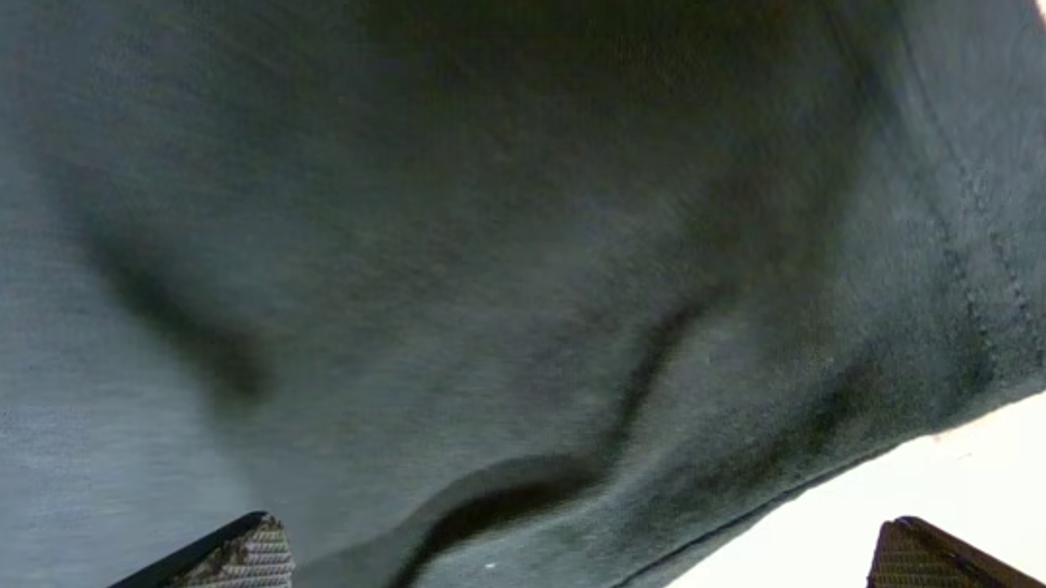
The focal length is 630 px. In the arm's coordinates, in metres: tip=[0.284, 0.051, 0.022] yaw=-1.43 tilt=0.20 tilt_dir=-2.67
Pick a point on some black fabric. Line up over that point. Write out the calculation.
Black fabric: pixel (484, 265)
Going straight down, the gripper lands at: (570, 413)
Gap right in the image ≈ -0.014 m
Gap up in the image ≈ 0.032 m
Image right, in the arm's axes = (cos(yaw), sin(yaw)) = (cos(-1.43), sin(-1.43)) = (0.140, -0.990)
Image up, in the arm's axes = (-sin(yaw), cos(yaw)) = (0.990, 0.140)
Move = gap right · image right + gap up · image up = -0.014 · (0.140, -0.990) + 0.032 · (0.990, 0.140) = (0.030, 0.018) m
Goal = tip + move = (0.284, 0.051) + (0.030, 0.018) = (0.314, 0.069) m
Length of the move = √(0.030² + 0.018²) = 0.035 m
Already lined up (within 0.02 m)? 0.035 ≥ 0.02, so no
